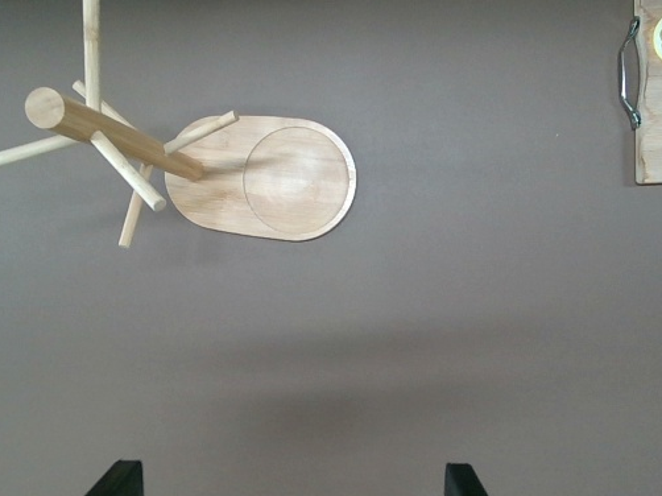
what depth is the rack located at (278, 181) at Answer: 583 millimetres, roughly.
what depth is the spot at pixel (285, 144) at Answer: 582 millimetres, roughly.
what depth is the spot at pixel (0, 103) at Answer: 602 millimetres, roughly.
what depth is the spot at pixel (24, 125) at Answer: 602 millimetres, roughly.
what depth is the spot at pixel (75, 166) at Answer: 600 millimetres, roughly.
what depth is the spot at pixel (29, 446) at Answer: 608 millimetres, roughly.
